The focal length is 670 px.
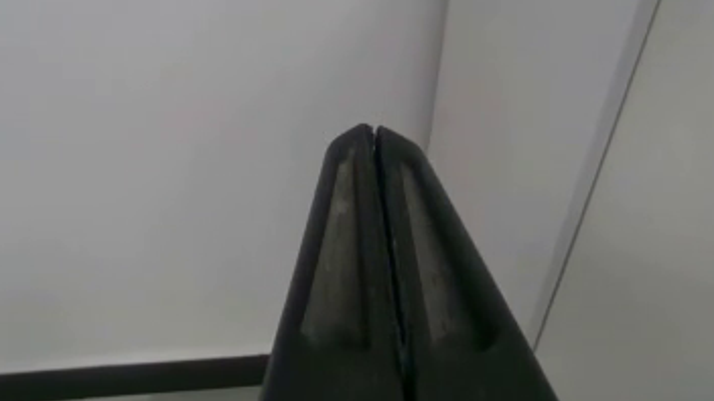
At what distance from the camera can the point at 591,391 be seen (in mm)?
591

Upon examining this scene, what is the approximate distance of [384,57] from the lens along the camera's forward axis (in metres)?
0.654

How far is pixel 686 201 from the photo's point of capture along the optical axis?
438 millimetres

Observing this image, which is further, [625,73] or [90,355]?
[90,355]

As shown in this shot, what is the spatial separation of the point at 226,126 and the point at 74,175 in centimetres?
17.3

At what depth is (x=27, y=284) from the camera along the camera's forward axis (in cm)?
78.3

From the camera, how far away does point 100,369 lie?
2.973 feet

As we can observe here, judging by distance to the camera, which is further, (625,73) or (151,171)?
(151,171)

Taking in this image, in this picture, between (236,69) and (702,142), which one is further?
(236,69)

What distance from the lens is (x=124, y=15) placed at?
576 millimetres

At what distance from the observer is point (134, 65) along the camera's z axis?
0.611 meters

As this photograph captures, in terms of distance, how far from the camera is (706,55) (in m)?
0.359

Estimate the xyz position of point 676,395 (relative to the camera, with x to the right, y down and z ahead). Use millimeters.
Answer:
(290, 178, 619)

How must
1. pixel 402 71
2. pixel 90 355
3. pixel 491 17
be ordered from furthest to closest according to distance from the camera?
pixel 90 355 > pixel 402 71 > pixel 491 17

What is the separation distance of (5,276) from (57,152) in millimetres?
208

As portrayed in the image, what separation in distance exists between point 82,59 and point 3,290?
0.353 meters

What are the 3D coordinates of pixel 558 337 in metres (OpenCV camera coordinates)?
(0.155, 0.105, 0.522)

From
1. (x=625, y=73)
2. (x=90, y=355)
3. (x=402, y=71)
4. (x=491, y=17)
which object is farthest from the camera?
(x=90, y=355)

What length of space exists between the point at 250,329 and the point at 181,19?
47.1cm

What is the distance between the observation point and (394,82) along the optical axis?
677 mm

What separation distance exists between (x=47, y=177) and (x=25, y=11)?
0.631 feet

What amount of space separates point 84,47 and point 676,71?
19.19 inches

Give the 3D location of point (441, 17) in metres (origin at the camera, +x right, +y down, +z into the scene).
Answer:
(0.080, -0.178, 0.636)
